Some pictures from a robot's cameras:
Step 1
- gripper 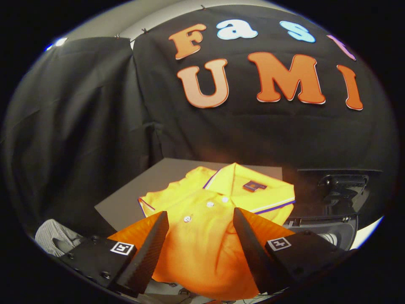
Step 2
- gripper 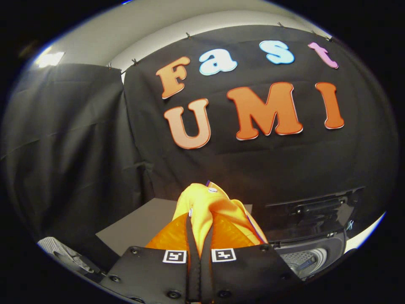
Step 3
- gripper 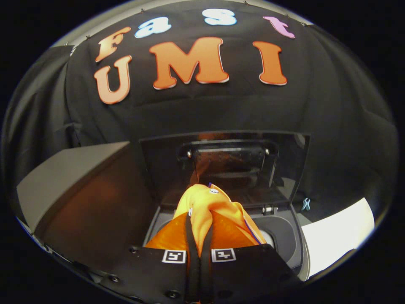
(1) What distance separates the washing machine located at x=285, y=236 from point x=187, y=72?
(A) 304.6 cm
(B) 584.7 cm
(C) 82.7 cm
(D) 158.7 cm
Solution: C
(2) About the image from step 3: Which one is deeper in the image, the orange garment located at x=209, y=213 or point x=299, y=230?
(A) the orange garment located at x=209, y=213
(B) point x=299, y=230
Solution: B
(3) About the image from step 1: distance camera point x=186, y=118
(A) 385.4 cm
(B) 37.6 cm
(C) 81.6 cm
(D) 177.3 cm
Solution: C
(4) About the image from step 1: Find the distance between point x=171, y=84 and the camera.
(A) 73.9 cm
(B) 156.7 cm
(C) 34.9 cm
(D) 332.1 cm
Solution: A
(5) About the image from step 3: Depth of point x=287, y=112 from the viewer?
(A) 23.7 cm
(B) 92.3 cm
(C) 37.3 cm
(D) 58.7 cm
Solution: D
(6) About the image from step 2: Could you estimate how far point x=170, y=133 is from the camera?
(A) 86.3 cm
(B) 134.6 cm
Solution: A
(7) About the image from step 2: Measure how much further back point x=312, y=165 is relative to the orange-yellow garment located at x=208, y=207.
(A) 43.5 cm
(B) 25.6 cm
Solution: A
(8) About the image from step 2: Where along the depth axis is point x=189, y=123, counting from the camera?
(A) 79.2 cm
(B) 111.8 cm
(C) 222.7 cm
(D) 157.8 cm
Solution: A
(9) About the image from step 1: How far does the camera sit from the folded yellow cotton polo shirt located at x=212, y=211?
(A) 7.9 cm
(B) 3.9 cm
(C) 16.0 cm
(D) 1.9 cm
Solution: C
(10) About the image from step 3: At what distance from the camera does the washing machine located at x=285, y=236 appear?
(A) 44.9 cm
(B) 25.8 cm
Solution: B
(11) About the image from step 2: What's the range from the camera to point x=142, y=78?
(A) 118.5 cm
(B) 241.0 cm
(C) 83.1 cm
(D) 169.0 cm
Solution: C
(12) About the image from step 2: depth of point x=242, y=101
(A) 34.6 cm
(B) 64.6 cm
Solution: B
